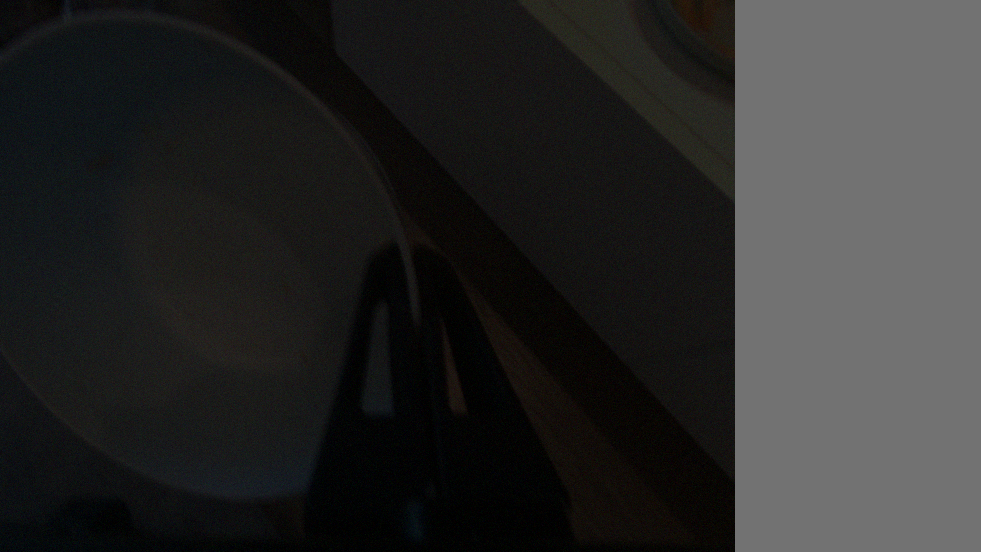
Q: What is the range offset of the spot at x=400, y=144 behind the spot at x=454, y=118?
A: about 24.6 centimetres
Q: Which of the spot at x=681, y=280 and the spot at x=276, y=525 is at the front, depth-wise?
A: the spot at x=681, y=280
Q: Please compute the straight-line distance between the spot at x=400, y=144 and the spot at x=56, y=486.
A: about 70.0 centimetres
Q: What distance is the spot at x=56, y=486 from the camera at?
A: about 65.7 centimetres
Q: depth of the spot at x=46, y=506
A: about 64.9 centimetres
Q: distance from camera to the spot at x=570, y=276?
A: about 57.5 centimetres
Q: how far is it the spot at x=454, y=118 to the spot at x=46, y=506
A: about 71.9 centimetres
